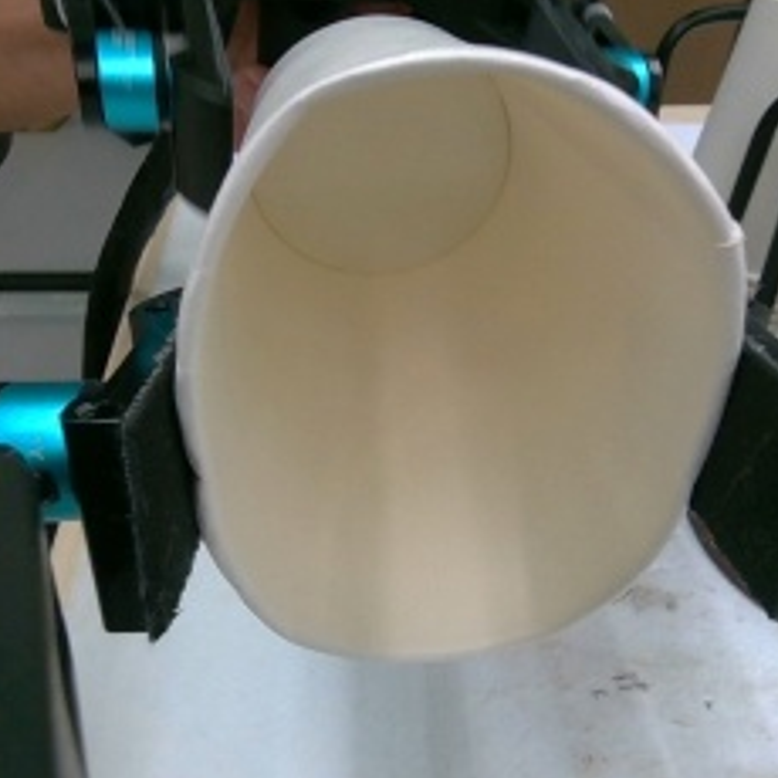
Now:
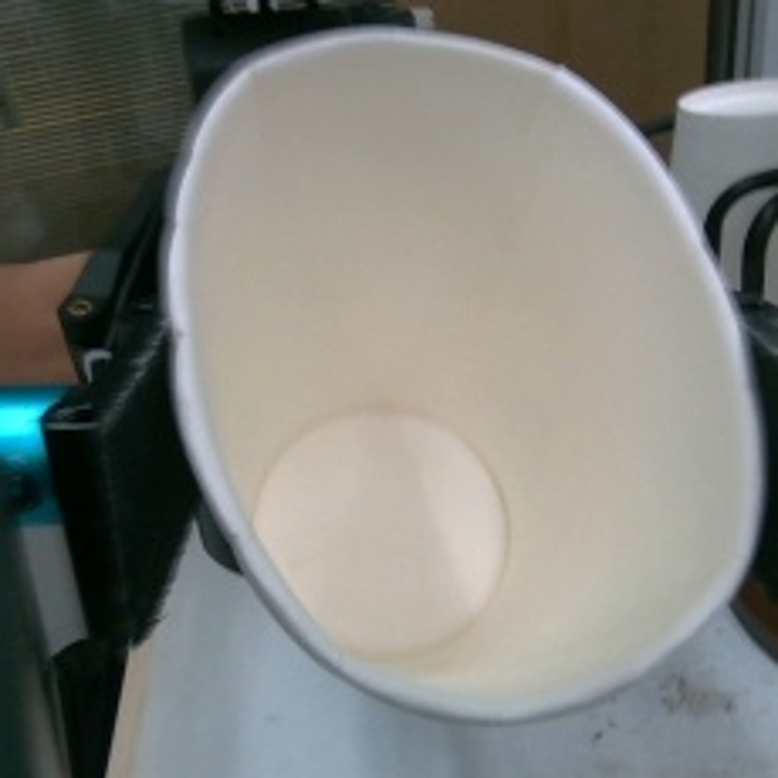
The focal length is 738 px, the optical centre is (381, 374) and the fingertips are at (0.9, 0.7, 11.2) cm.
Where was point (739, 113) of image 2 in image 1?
out of view
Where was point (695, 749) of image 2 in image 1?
[631, 639]
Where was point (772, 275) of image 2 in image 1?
out of view
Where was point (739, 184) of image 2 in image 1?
out of view
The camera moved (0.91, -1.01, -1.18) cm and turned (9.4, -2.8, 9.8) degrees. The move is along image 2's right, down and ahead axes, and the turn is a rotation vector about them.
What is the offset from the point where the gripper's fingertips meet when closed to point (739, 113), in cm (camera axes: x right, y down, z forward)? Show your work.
In image 1: out of view, so can't triangulate
Estimated depth ≈ 24.7 cm
Right of the camera = (x − centre x) × depth / focal length = (739 − 381) × 24.7 / 738 = 12.0 cm
Down from the camera = (y − centre y) × depth / focal length = (113 − 374) × 24.7 / 738 = -8.7 cm
Offset = (right, down, depth) − fingertips = (12.0, -8.7, 24.7) − (0.9, 0.7, 11.2) = (11.1, -9.4, 13.5) cm
Between the fingers? no
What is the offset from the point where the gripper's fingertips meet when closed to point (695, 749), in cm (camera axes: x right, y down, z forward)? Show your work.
In image 1: (631, 639)
Lens distortion: small
With the camera's turn undone = (631, 639) rotated by (-9.4, 2.8, -9.8) degrees = (749, 736)
Parallax in x = 749 − 695 = 54 px
Pixels from centre = 749 − 381 = 368 px
Depth = (focal length × move right − pixels from centre × move ahead) / parallax = (738 × 0.91 − 368 × (-1.18)) / 54 = (671.58 − (-434.24)) / 54 = 1105.82 / 54 = 20.5 cm
Right of the camera = (x − centre x) × depth / focal length = (695 − 381) × 20.5 / 738 = 8.7 cm
Down from the camera = (y − centre y) × depth / focal length = (749 − 374) × 20.5 / 738 = 10.4 cm
Offset = (right, down, depth) − fingertips = (8.7, 10.4, 20.5) − (0.9, 0.7, 11.2) = (7.8, 9.7, 9.3) cm
Between the fingers? no
